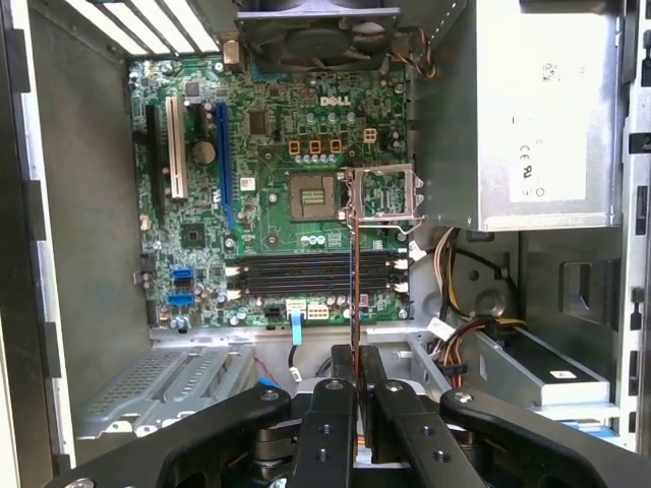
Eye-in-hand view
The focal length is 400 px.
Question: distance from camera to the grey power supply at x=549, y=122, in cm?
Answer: 22.0 cm

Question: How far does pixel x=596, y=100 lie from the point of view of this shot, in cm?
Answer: 21.9 cm

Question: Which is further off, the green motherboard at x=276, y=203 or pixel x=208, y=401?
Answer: the green motherboard at x=276, y=203

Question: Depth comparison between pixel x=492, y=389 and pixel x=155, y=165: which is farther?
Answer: pixel x=155, y=165

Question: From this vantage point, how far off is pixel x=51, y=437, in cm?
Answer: 22.3 cm

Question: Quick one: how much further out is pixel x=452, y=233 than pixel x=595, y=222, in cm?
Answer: 12.9 cm

